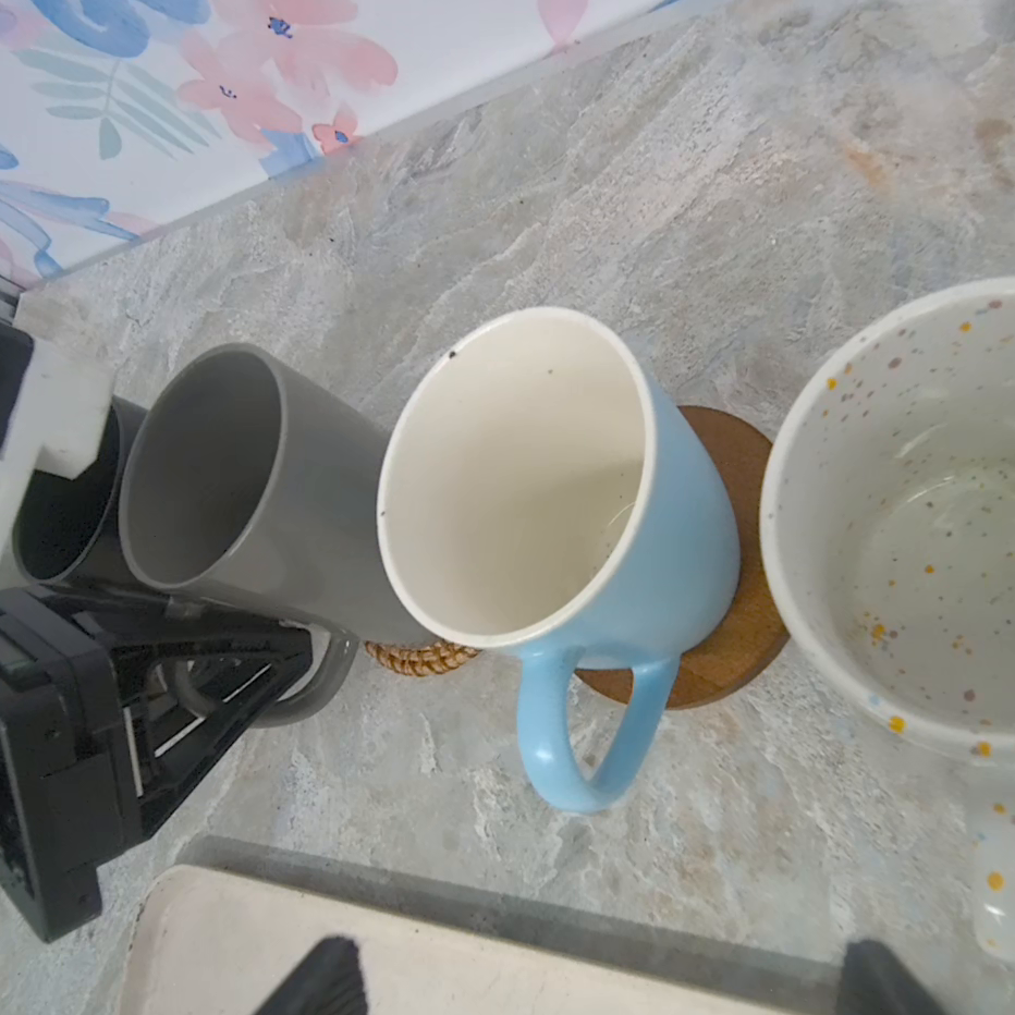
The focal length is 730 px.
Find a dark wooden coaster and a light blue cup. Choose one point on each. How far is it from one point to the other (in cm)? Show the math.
Dark wooden coaster: pixel (744, 646), depth ≈ 25.1 cm
Light blue cup: pixel (555, 514), depth ≈ 25.3 cm
Difference in the image plane ≈ 7.7 cm
Depth difference = 25.3 − 25.1 = 0.2 cm
Distance = √(difference in the image plane² + depth difference²) = √(7.7² + 0.2²) = 7.7 cm
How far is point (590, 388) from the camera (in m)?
0.211
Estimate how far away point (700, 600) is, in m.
0.220
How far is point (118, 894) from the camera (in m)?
0.391
